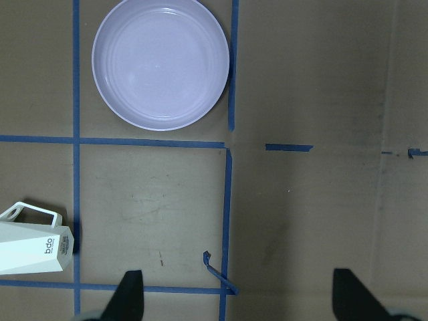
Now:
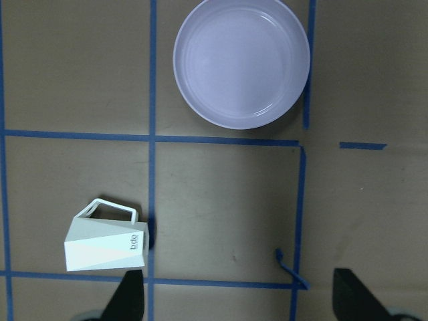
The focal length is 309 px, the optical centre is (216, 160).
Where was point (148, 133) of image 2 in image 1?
[72, 135]
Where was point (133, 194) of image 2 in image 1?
[58, 198]
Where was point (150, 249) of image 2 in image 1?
[75, 253]
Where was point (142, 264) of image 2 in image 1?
[60, 269]
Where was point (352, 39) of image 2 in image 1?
[275, 41]
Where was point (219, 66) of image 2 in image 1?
[141, 67]
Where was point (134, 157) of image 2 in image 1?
[57, 159]
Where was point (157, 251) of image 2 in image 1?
[83, 256]
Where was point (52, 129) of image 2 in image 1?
out of view
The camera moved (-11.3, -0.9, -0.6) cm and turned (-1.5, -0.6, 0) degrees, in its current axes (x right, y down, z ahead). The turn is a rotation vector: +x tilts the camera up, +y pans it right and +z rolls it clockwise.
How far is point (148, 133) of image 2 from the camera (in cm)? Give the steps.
Match in image 1: (72, 135)
Lens distortion: small
With the camera's turn undone = (72, 135) rotated by (1.5, 0.6, 0) degrees = (76, 127)
Parallax in x = 76 - 148 = -72 px
Pixels from centre = 76 - 216 = -140 px
Depth = (focal length × move right - pixels from centre × move ahead) / parallax = (309 × (-11.3) - (-140) × (-0.6)) / (-72) = (-3491.7 - 84) / (-72) = -3575.7 / (-72) = 49.7 cm
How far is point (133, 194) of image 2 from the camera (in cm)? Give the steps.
Match in image 1: (58, 198)
Lens distortion: small
With the camera's turn undone = (58, 198) rotated by (1.5, 0.6, 0) degrees = (63, 190)
Parallax in x = 63 - 133 = -70 px
Pixels from centre = 63 - 216 = -153 px
Depth = (focal length × move right - pixels from centre × move ahead) / parallax = (309 × (-11.3) - (-153) × (-0.6)) / (-70) = (-3491.7 - 91.8) / (-70) = -3583.5 / (-70) = 51.2 cm
